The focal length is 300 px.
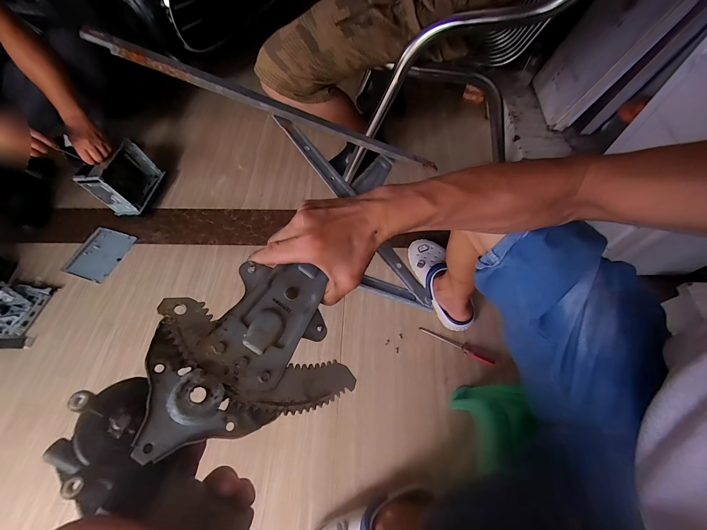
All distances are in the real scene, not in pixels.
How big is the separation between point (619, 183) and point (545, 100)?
106.5 centimetres

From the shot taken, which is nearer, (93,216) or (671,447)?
(671,447)

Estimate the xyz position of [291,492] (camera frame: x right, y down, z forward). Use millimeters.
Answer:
(-139, 509, 668)

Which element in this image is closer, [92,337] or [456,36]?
[456,36]

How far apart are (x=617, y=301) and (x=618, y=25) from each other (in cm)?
102.7

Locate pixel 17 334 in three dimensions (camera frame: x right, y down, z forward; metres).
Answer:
(-0.943, 0.195, 0.836)

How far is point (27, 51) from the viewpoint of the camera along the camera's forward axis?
0.733 metres

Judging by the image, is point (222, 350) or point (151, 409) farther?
point (222, 350)

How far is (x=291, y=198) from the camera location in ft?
3.575

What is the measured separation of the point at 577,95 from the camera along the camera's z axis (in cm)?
100.1

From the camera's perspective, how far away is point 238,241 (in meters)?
0.985

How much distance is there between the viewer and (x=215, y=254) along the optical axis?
94.6cm

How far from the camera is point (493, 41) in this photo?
70.6 centimetres

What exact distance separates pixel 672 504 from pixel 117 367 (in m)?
1.023

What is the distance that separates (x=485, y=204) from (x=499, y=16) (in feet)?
1.862

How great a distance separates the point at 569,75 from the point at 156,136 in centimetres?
168.9

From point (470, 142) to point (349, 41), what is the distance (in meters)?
0.897

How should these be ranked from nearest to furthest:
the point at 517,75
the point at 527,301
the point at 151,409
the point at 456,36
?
the point at 151,409 < the point at 527,301 < the point at 456,36 < the point at 517,75

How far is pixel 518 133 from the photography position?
3.492ft

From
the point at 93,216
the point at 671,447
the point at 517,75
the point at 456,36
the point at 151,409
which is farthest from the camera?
the point at 517,75

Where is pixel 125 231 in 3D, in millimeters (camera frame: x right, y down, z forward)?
(-774, -115, 1012)

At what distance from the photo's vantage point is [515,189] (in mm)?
311

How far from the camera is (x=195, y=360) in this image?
22.4 centimetres
